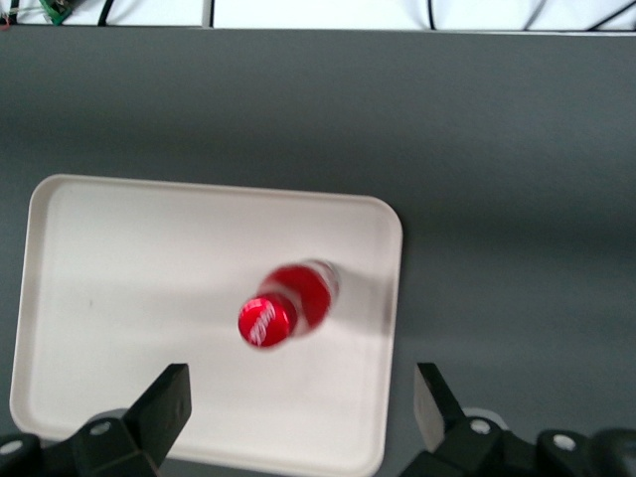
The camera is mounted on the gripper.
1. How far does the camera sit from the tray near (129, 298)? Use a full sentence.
The range from the camera to the tray near (129, 298) is 38.9 cm.
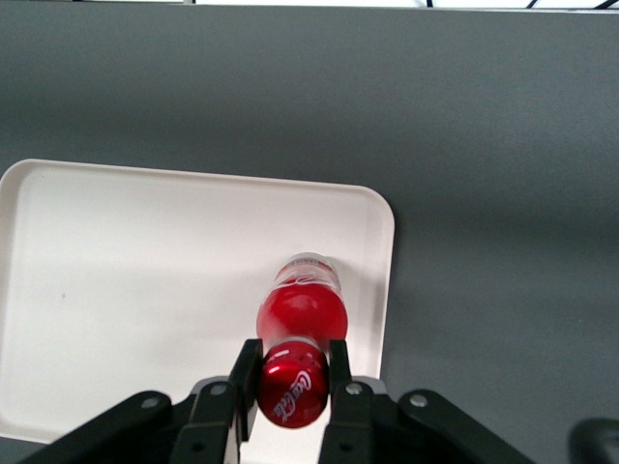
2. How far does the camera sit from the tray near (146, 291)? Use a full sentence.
The range from the camera to the tray near (146, 291) is 35.2 cm.
